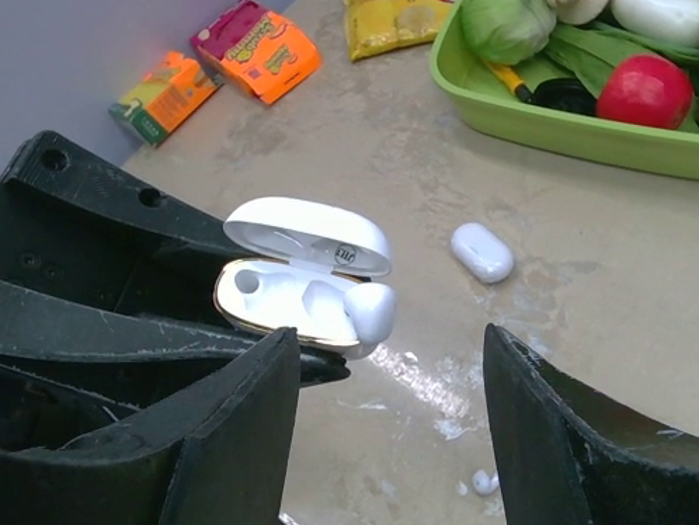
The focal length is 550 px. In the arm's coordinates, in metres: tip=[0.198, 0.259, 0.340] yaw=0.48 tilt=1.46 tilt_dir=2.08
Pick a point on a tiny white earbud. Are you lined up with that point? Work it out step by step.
Tiny white earbud: pixel (369, 303)
Spot straight below the gripper: (493, 523)
Offset right in the picture ~ -0.006 m
Offset up in the picture ~ 0.011 m
Picture right, in the arm's axes = (cos(yaw), sin(yaw)) = (cos(0.48), sin(0.48)) = (0.887, 0.462)
Picture up, in the arm's axes = (-sin(yaw), cos(yaw)) = (-0.462, 0.887)
Move = offset right * picture right + offset up * picture up = -0.006 * (0.887, 0.462) + 0.011 * (-0.462, 0.887) = (-0.010, 0.007) m
Target = tip + move = (0.198, 0.259) + (-0.010, 0.007) = (0.188, 0.266) m
Length of the move = sqrt((-0.010)**2 + 0.007**2) = 0.012 m
Lined up (within 0.02 m)? 0.012 < 0.02, so yes
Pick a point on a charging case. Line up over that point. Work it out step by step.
Charging case: pixel (316, 247)
Spot straight below the gripper: (493, 523)
Offset right in the picture ~ -0.024 m
Offset up in the picture ~ 0.034 m
Picture right, in the arm's axes = (cos(yaw), sin(yaw)) = (cos(0.48), sin(0.48)) = (0.887, 0.462)
Picture up, in the arm's axes = (-sin(yaw), cos(yaw)) = (-0.462, 0.887)
Move = offset right * picture right + offset up * picture up = -0.024 * (0.887, 0.462) + 0.034 * (-0.462, 0.887) = (-0.037, 0.019) m
Target = tip + move = (0.198, 0.259) + (-0.037, 0.019) = (0.161, 0.278) m
Length of the move = sqrt((-0.037)**2 + 0.019**2) = 0.042 m
Lined up already (within 0.02 m)? 0.042 >= 0.02, so no
